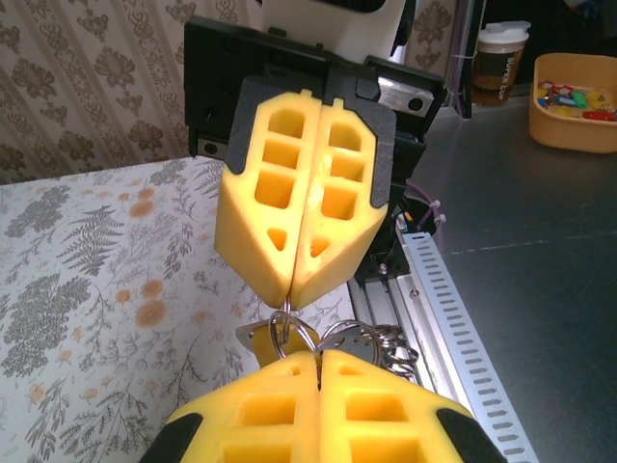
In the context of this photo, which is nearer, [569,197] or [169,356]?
[169,356]

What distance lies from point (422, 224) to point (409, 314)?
0.156 meters

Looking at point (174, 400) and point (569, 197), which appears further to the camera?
point (569, 197)

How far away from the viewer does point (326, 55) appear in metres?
0.137

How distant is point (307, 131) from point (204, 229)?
0.493 metres

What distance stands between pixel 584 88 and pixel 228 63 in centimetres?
86.4

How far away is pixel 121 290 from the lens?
0.511 metres

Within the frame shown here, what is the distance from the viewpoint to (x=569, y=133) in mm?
601

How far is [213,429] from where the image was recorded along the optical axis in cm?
6.0

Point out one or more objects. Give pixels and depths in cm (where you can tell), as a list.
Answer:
- brassy key (253, 340)
- cup (500, 59): 68.2 cm
- yellow bin (577, 116)
- keyring (285, 326)

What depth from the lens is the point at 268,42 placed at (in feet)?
0.429

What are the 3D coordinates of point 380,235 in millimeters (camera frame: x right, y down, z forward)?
(95, 5, 523)

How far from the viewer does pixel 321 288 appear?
0.370 feet

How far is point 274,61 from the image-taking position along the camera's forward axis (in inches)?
5.27

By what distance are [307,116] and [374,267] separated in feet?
1.287

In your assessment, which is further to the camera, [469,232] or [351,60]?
[469,232]

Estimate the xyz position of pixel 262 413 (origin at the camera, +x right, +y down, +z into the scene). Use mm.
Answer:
(-10, 36, 73)

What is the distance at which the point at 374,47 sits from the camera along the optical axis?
5.65 inches
